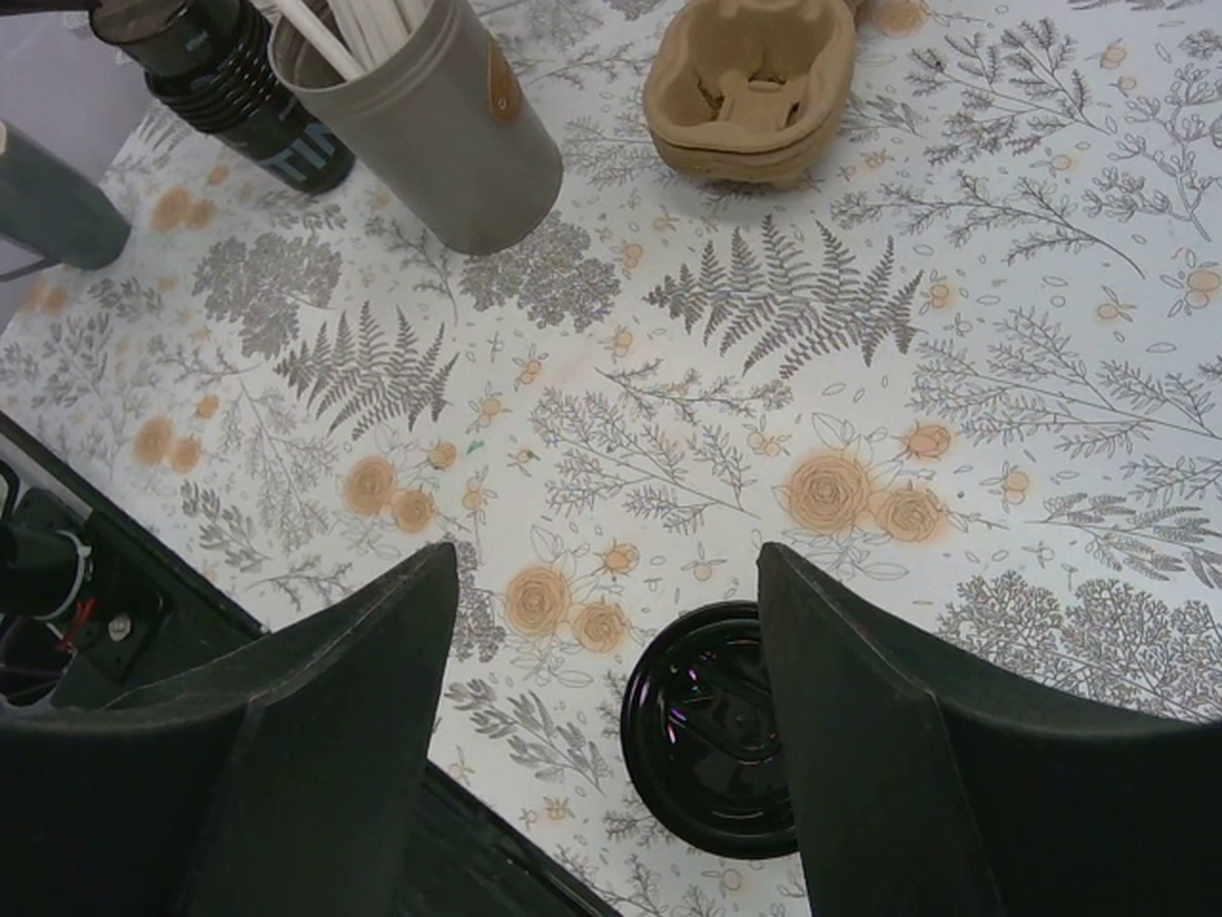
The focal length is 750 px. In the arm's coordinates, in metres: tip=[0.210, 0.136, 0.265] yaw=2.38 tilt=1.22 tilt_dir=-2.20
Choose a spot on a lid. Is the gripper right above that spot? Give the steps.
Lid: pixel (697, 721)
Spot straight below the gripper: (745, 637)
Gap right in the picture ≈ -0.021 m
Gap up in the picture ≈ -0.031 m
Picture right, in the arm's axes = (cos(yaw), sin(yaw)) = (cos(2.38), sin(2.38)) = (-0.724, 0.690)
Picture up, in the arm's axes = (-sin(yaw), cos(yaw)) = (-0.690, -0.724)
Move = gap right × picture right + gap up × picture up = -0.021 × (-0.724, 0.690) + (-0.031) × (-0.690, -0.724) = (0.037, 0.008) m
Goal = tip + move = (0.210, 0.136) + (0.037, 0.008) = (0.247, 0.144) m
Length of the move = √(0.037² + 0.008²) = 0.038 m
Lined up (within 0.02 m)? 0.038 ≥ 0.02, so no
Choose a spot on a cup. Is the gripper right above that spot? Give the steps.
Cup: pixel (440, 119)
Spot straight below the gripper: (745, 637)
Gap right in the picture ≈ -0.149 m
Gap up in the picture ≈ 0.278 m
Picture right, in the arm's axes = (cos(yaw), sin(yaw)) = (cos(2.38), sin(2.38)) = (-0.724, 0.690)
Picture up, in the arm's axes = (-sin(yaw), cos(yaw)) = (-0.690, -0.724)
Move = gap right × picture right + gap up × picture up = -0.149 × (-0.724, 0.690) + 0.278 × (-0.690, -0.724) = (-0.084, -0.304) m
Goal = tip + move = (0.210, 0.136) + (-0.084, -0.304) = (0.126, -0.168) m
Length of the move = √((-0.084)² + (-0.304)²) = 0.315 m
Lined up (within 0.02 m)? 0.315 ≥ 0.02, so no
